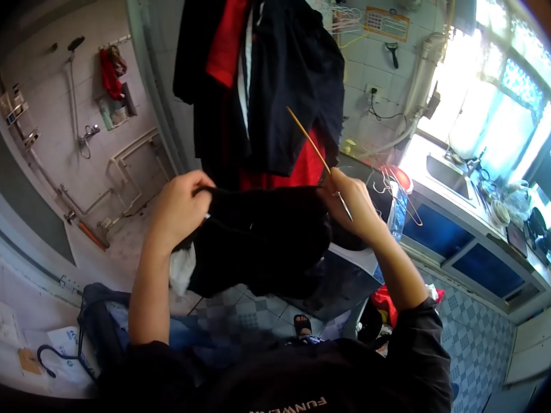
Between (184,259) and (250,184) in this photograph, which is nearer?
(184,259)

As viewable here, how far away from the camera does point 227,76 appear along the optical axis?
0.297 metres

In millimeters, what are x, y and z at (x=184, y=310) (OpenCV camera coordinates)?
(-640, 740, 1283)

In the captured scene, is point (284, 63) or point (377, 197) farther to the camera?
point (377, 197)

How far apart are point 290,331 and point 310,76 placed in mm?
1355

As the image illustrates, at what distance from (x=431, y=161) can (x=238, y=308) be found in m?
1.688

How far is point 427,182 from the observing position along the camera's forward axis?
1105 mm

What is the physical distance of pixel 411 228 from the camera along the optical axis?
1352 millimetres

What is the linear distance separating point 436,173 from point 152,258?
1587 mm

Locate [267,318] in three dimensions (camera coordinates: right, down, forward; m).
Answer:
(-0.044, 0.738, 1.264)

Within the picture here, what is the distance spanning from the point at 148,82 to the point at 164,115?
115 millimetres

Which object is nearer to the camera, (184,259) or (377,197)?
(184,259)

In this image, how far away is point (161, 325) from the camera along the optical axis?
254mm

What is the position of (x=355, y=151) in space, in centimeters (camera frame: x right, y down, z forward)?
(44.7, -30.9, 110.4)

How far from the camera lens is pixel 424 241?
135.7 centimetres

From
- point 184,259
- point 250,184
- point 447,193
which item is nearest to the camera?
point 184,259

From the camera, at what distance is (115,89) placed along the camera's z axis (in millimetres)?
1083

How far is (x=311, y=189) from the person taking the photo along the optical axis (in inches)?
13.69

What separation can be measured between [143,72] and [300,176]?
510mm

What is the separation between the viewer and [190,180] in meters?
0.267

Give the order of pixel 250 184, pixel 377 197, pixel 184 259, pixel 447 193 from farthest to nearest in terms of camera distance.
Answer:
1. pixel 447 193
2. pixel 377 197
3. pixel 250 184
4. pixel 184 259

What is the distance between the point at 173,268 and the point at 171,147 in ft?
1.418

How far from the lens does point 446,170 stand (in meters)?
1.147
